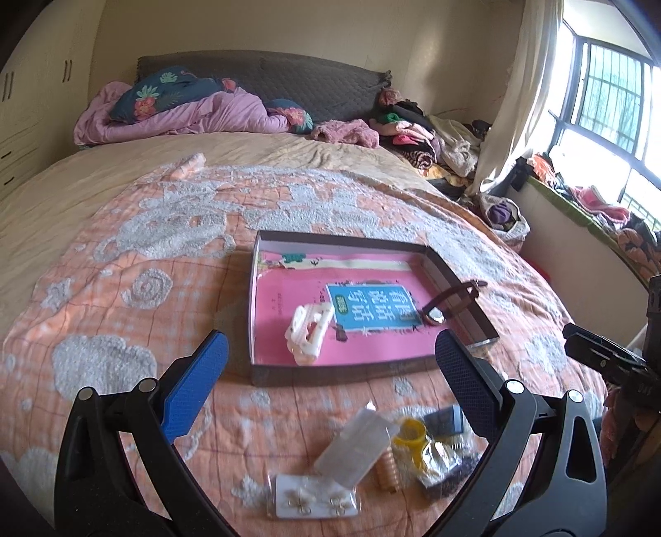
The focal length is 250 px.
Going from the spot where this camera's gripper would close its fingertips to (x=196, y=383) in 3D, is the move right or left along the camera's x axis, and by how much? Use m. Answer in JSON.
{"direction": "left", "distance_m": 0.048}

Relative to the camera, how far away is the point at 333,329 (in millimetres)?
286

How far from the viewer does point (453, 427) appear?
0.588 feet

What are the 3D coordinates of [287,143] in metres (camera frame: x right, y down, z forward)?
(-0.208, -0.587, 1.139)

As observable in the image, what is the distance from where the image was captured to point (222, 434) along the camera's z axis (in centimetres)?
16.4

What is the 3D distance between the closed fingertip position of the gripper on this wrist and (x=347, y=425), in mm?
115

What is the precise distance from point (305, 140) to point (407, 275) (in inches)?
44.38

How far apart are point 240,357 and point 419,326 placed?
0.225m

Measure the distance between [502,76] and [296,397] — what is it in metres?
2.671

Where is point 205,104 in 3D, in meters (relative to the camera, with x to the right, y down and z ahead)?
(-0.679, -0.867, 1.072)

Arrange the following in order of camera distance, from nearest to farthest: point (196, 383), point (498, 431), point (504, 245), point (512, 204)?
1. point (498, 431)
2. point (196, 383)
3. point (504, 245)
4. point (512, 204)

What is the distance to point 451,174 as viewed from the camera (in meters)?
1.609

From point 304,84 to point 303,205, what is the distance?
5.428ft

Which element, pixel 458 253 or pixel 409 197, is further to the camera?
pixel 409 197

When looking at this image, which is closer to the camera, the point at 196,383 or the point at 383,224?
the point at 196,383

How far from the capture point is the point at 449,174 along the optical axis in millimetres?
1607

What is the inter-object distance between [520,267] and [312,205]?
1.835 feet

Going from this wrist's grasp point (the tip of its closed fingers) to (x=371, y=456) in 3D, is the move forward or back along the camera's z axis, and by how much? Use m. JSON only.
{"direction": "forward", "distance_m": 0.027}

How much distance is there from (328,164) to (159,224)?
2.168 feet

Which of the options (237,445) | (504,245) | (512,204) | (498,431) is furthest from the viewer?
(512,204)

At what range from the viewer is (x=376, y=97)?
1.751m

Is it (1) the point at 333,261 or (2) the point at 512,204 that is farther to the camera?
(2) the point at 512,204

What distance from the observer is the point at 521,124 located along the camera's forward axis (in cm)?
120.3

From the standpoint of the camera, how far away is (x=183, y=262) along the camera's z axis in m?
0.310

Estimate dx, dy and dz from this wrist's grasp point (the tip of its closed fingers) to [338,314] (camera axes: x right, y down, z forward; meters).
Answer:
(0.011, 0.027, 0.173)

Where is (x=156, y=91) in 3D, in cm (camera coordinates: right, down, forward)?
(-90.9, -89.9, 86.9)

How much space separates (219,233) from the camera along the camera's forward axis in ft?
1.293
